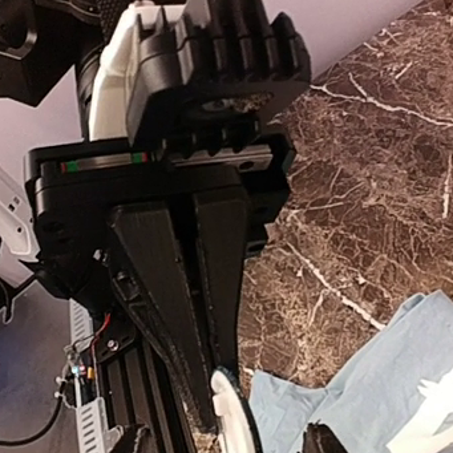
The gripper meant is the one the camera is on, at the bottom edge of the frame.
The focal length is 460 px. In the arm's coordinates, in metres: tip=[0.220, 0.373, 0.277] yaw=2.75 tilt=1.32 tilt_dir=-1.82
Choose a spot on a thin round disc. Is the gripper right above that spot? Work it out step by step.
Thin round disc: pixel (238, 432)
Spot straight below the gripper: below the picture
Error right in the picture: about -0.014 m
Error up in the picture: about 0.015 m
Picture right, in the arm's axes = (cos(yaw), sin(yaw)) = (cos(2.75), sin(2.75)) = (-0.924, 0.382)
Picture up, in the arm's axes = (-sin(yaw), cos(yaw)) = (-0.382, -0.924)
Move = error right * picture right + error up * picture up = -0.014 * (-0.924, 0.382) + 0.015 * (-0.382, -0.924) = (0.007, -0.019) m
Goal = tip + move = (0.220, 0.373) + (0.007, -0.019) = (0.227, 0.354) m
Length of the move = sqrt(0.007^2 + (-0.019)^2) = 0.02025 m
Lined up (within 0.02 m)? 0.02025 >= 0.02, so no
